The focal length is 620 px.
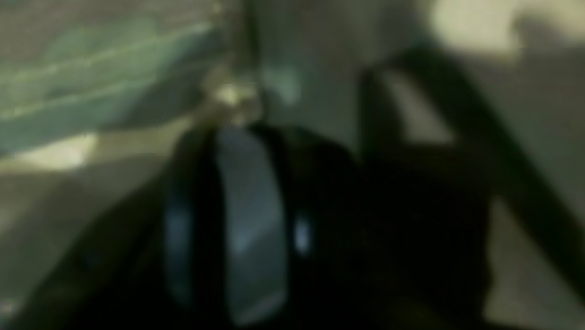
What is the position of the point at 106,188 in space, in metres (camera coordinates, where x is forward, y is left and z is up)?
(0.116, 0.036, -0.005)

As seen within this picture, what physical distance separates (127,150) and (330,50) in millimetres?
42

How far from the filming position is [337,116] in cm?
11.4

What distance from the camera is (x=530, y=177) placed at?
11.1 centimetres

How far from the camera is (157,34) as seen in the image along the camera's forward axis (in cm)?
10.8

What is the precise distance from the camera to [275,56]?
4.38 inches

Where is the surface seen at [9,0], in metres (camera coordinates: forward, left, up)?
(0.114, 0.053, 0.031)

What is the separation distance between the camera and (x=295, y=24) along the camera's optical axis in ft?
0.361

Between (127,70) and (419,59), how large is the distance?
0.169 feet

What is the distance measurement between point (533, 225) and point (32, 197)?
0.095 m

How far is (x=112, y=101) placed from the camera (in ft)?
0.370

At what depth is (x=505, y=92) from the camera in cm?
10.9

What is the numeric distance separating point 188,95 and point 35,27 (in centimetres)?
3.1

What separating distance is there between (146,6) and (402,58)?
0.149ft

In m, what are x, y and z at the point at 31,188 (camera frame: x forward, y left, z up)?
(0.118, 0.052, -0.005)

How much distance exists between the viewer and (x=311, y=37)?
4.35 inches

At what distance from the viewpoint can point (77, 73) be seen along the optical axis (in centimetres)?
11.2

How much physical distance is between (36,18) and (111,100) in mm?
20
